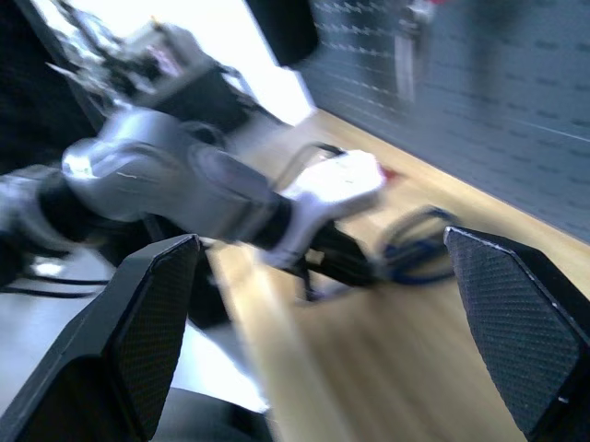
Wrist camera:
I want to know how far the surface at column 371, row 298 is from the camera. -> 33.2 centimetres.
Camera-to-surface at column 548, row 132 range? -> 25.8 centimetres.
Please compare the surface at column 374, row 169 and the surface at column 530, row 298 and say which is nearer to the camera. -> The surface at column 530, row 298.
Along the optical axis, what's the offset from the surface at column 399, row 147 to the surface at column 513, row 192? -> -15.5 centimetres.
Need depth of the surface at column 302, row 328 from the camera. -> 34.5 centimetres.
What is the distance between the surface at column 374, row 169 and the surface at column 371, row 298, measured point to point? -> 12.2 centimetres.
